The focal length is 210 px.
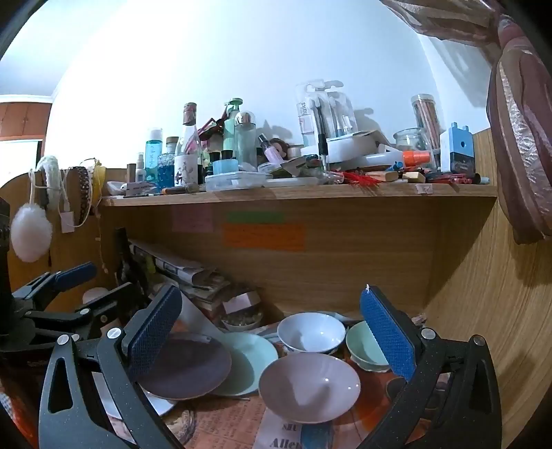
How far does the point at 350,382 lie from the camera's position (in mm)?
260

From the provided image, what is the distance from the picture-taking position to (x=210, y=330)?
457 mm

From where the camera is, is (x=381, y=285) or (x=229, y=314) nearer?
(x=381, y=285)

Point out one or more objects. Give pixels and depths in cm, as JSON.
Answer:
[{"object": "pale green plate", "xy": [247, 361], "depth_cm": 37.8}, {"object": "pink bowl", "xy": [309, 385], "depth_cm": 30.5}, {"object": "white bowl", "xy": [311, 332], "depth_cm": 45.7}, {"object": "green bowl", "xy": [366, 349], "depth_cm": 37.7}, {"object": "wooden shelf", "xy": [297, 195], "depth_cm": 24.9}, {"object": "dark purple plate", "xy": [185, 368], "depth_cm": 32.6}]

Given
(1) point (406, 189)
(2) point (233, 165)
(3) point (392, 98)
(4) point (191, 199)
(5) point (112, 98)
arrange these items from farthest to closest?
(5) point (112, 98)
(3) point (392, 98)
(4) point (191, 199)
(2) point (233, 165)
(1) point (406, 189)

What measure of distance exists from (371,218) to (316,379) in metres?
0.343

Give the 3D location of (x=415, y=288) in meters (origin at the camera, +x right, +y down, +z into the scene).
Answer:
(0.346, 0.141, 0.411)

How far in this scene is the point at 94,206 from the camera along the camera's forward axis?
1.194ft

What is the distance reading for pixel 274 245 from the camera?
50.5 cm

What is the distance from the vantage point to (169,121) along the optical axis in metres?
0.549

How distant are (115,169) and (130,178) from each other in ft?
0.430

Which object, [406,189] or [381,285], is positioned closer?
[406,189]

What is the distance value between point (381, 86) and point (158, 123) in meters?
0.652

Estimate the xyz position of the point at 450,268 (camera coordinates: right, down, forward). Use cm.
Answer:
(35.0, 7.5, 30.0)

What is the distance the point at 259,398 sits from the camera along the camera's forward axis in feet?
0.917

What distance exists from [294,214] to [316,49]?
0.434m

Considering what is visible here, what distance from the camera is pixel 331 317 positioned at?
0.453m

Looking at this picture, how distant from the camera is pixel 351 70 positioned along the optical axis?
0.379m
